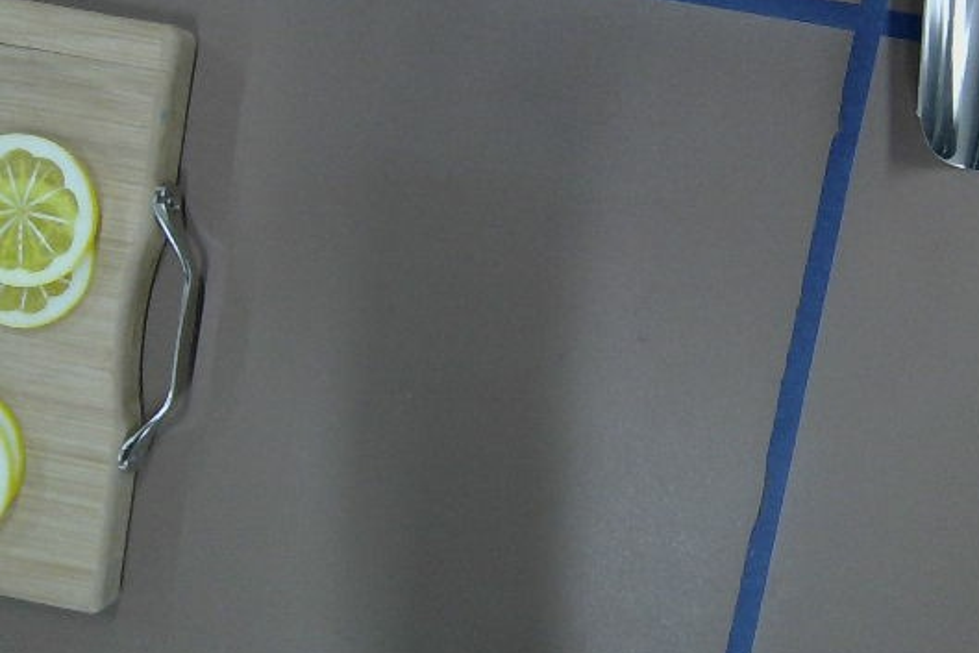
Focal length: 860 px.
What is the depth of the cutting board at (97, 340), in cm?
35.0
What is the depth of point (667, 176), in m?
0.341
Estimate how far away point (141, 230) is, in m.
0.338
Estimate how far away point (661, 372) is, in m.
0.346
